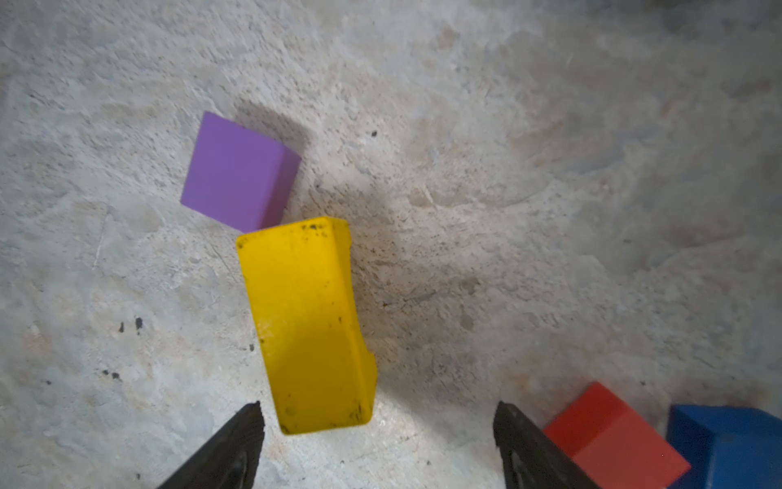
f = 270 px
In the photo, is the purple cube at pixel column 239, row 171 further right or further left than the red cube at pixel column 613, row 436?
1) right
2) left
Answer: 2)
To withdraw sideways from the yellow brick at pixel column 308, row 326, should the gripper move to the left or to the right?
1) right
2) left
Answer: 1)
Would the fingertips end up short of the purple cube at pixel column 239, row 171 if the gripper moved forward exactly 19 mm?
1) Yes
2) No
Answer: 1)
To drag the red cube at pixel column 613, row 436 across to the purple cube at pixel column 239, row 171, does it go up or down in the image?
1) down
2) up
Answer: 2)
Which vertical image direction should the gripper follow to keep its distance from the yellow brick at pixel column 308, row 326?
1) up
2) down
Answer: 2)
